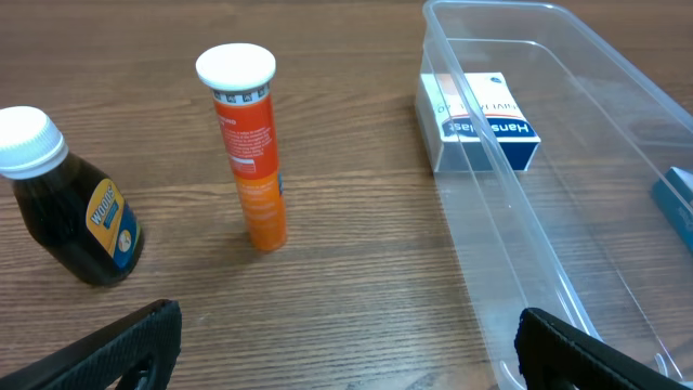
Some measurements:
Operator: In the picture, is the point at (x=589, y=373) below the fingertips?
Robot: yes
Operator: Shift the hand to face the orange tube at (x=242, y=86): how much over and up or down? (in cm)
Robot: 4.3 to the left, then 4.9 up
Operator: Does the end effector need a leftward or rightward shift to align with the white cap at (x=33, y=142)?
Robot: left
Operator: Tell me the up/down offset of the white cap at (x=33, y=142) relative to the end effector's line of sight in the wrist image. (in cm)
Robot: 2.5 up
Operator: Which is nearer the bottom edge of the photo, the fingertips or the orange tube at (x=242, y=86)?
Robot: the fingertips
